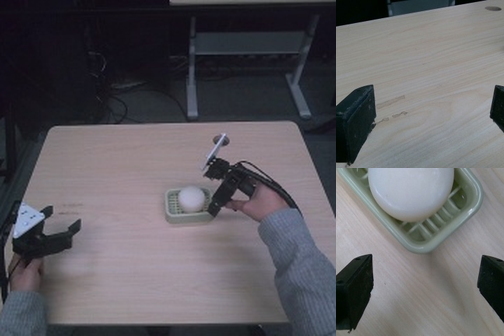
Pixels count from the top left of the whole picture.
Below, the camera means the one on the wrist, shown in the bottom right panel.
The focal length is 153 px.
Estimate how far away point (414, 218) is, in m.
0.117
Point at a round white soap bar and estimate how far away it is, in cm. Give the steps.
Location: (411, 190)
Opposite edges: (374, 198), (449, 198)
Span in the image = 449 - 374 = 75 px
True span ≈ 5.7 cm
Depth = focal length * true span / span in the image = 153 * 5.7 / 75 = 11.6 cm
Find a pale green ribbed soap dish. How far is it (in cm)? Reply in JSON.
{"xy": [458, 220], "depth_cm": 12.8}
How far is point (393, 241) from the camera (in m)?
0.166
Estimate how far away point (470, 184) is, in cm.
12.9
